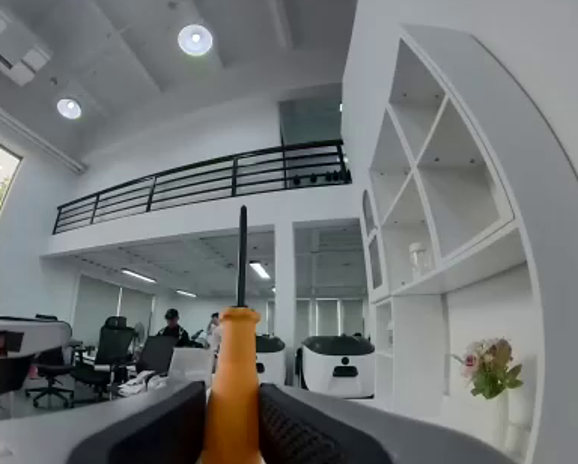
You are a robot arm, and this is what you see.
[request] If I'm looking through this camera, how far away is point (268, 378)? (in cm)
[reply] roughly 137.4 centimeters
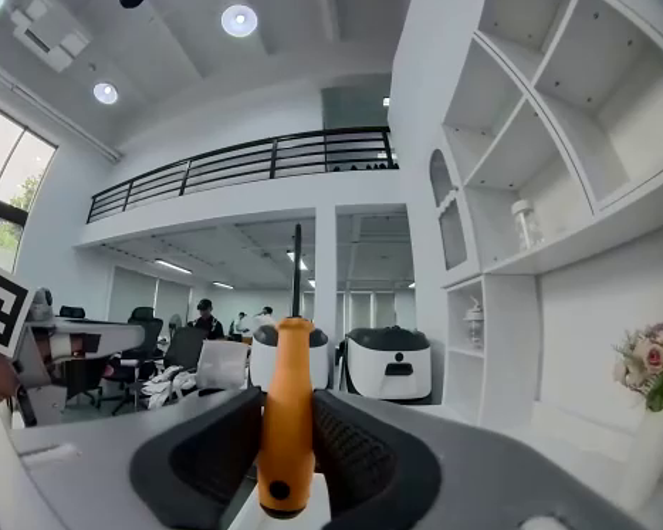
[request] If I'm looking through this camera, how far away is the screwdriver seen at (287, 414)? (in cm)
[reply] roughly 8.9 centimeters
